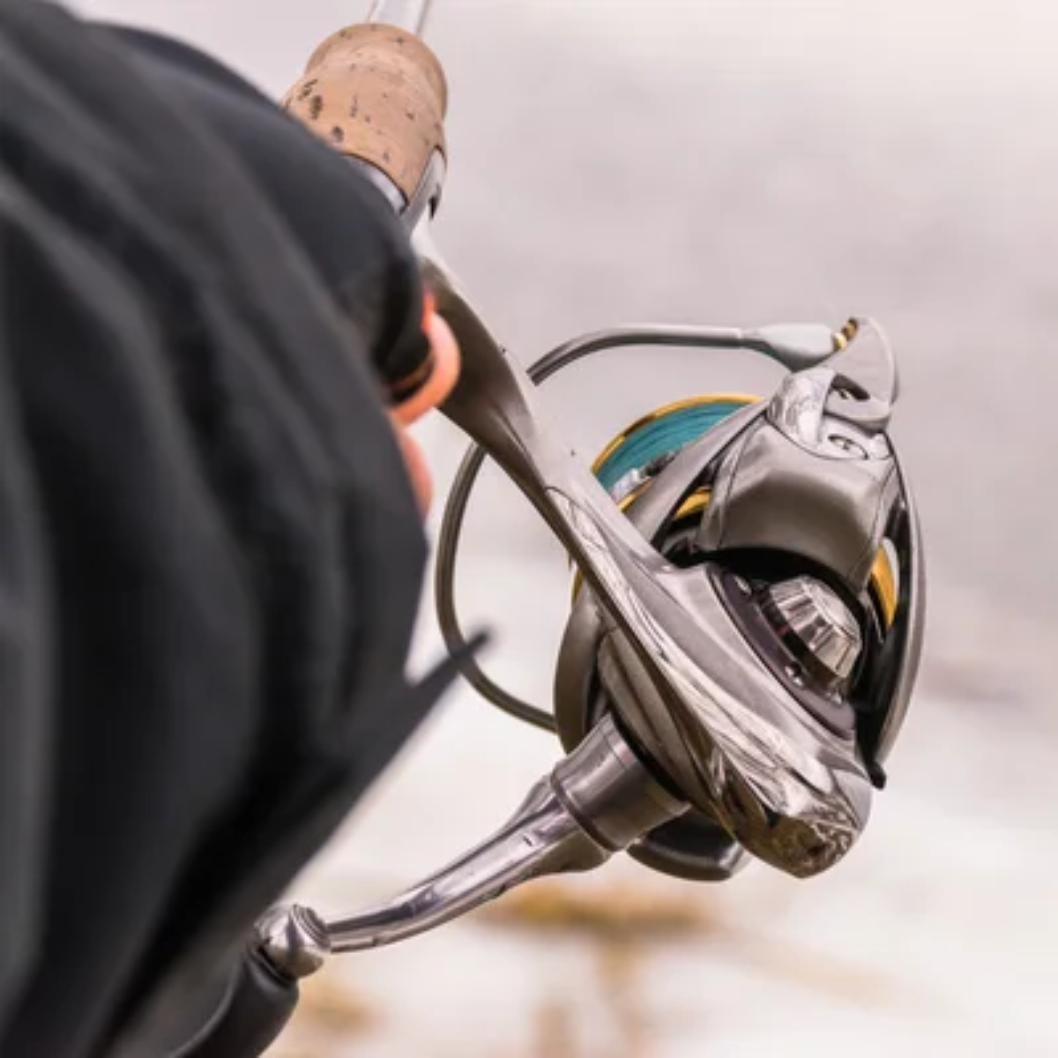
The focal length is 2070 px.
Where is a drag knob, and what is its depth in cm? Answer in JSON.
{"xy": [815, 625], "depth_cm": 32.3}
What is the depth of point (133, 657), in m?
0.173
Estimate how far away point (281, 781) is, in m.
0.186
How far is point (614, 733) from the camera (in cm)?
35.3
